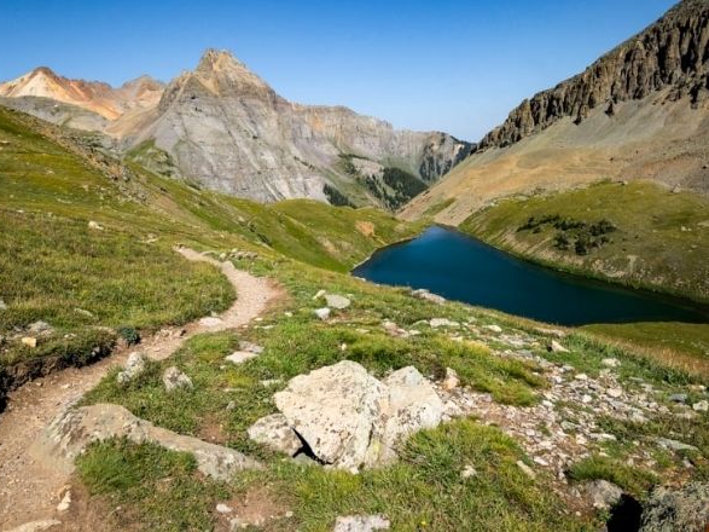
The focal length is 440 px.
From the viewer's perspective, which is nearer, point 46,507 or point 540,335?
point 46,507

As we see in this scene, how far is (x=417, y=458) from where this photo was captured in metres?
10.5

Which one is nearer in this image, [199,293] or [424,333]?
[424,333]

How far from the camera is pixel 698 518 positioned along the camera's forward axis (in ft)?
24.8

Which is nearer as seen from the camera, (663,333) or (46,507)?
(46,507)

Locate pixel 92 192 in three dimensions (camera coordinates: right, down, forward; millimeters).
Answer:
(-35666, -9909, 58015)

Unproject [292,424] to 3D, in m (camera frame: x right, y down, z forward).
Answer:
(-1.58, 4.05, 11.15)

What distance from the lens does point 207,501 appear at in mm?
8930

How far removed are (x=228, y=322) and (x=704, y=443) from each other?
695 inches

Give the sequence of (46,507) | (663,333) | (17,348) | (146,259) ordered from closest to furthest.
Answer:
1. (46,507)
2. (17,348)
3. (146,259)
4. (663,333)

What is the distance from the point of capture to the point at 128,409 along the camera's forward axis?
1143cm

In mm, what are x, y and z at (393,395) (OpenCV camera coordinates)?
(1050, 3591, 12230)

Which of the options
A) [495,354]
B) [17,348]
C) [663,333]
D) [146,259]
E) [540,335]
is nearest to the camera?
[17,348]

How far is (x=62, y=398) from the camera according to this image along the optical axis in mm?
12183

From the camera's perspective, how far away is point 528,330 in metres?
24.4

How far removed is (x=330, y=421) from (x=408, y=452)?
2.01 m

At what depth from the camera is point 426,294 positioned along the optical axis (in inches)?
1283

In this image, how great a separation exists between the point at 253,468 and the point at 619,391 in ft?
40.0

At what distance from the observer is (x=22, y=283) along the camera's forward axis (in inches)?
718

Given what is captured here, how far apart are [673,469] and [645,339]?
183 feet

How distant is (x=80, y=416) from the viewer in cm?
1016

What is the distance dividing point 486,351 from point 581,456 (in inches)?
242

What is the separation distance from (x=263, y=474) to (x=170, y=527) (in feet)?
7.30
